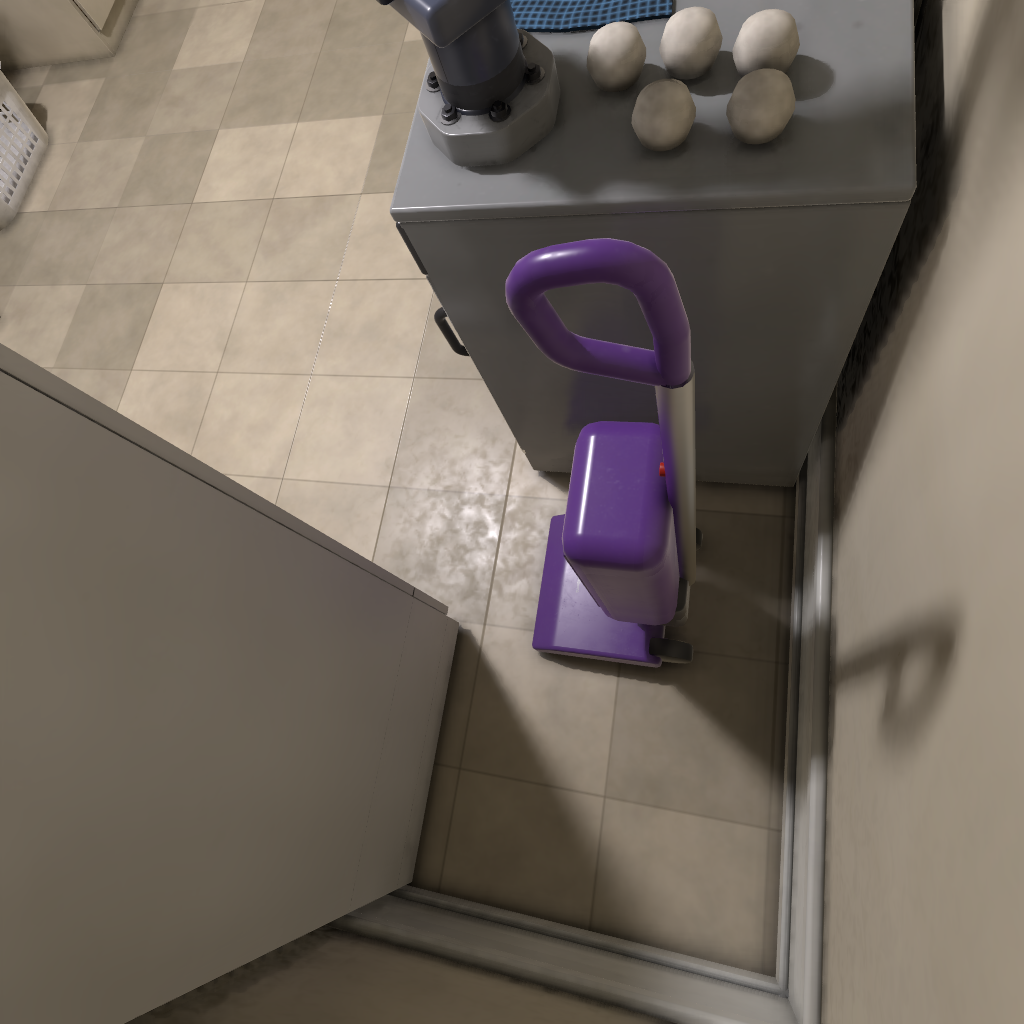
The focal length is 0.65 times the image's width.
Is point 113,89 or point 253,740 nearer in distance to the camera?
point 253,740

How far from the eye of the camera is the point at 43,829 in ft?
1.861

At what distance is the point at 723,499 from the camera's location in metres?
1.471

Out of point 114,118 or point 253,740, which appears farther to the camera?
point 114,118

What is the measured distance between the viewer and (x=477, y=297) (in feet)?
3.139

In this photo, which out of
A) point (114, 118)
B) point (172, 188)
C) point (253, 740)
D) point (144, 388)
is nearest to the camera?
point (253, 740)

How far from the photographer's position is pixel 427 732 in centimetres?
138.8

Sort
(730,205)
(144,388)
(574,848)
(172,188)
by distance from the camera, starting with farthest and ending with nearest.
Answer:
(172,188) → (144,388) → (574,848) → (730,205)

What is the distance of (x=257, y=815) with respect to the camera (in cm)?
85.3

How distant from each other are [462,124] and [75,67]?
2756mm

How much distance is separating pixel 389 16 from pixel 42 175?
136.4cm

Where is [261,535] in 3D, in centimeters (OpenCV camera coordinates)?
(-30.2, 2.8, 81.6)

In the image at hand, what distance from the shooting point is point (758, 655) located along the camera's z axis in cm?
135.3

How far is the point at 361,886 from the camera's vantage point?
1.152 meters

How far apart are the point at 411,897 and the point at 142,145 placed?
2.517 meters

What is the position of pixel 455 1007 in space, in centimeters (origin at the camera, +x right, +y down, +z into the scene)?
(-7.7, 67.8, 92.6)

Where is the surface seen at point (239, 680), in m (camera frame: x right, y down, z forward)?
(-0.321, 0.199, 0.798)

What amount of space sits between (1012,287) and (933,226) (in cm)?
26.6

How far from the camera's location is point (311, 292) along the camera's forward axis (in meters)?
1.946

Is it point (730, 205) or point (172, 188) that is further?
point (172, 188)

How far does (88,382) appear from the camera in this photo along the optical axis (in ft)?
6.704

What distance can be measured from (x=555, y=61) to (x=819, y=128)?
33.2 cm

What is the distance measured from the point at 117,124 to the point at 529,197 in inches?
95.07
